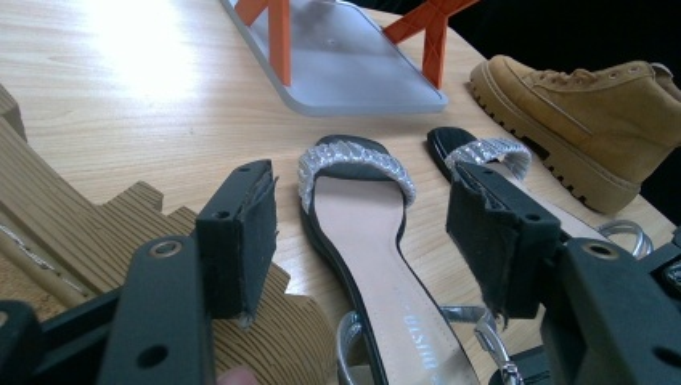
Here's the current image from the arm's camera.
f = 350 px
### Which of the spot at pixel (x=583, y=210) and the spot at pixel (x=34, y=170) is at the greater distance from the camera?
It would be the spot at pixel (x=583, y=210).

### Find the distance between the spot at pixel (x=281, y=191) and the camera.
It's roughly 263 mm from the lens.

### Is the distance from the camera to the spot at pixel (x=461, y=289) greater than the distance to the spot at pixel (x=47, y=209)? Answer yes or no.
Yes

